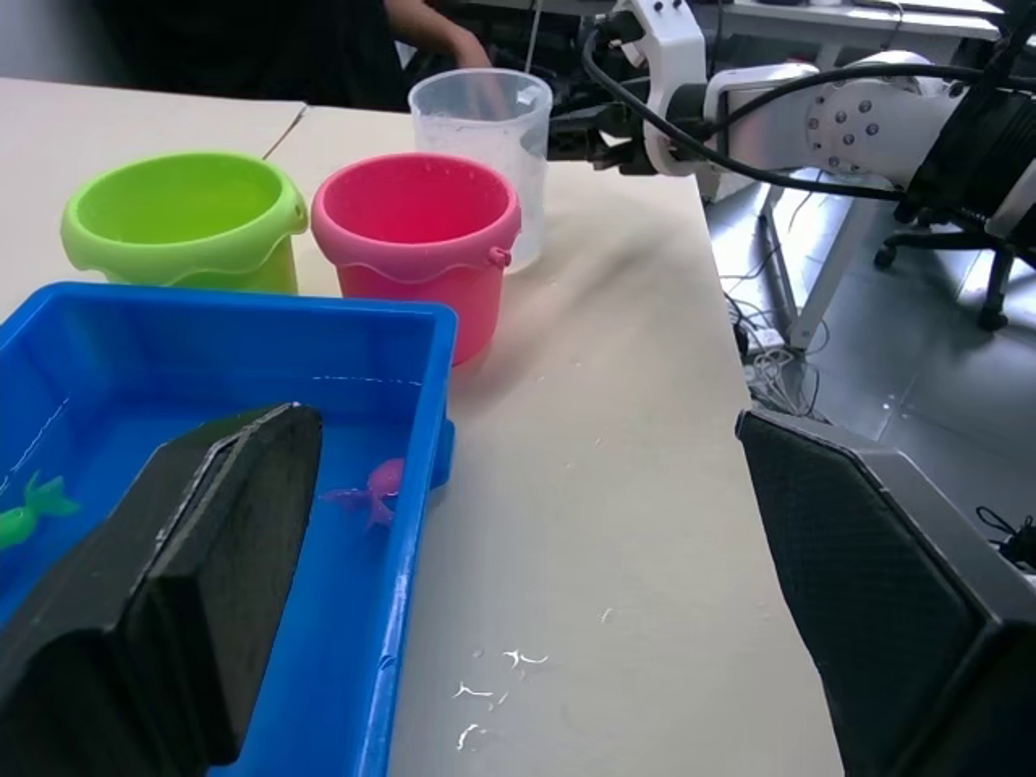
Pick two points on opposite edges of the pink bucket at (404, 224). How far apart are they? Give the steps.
Physical size ≈ 10.8 cm
Edge pixels: (329, 178), (501, 283)
Apparent size = √((501 - 329)² + (283 - 178)²) = 202 px
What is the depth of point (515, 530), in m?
0.291
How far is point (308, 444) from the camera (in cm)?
9.1
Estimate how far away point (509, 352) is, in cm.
38.8
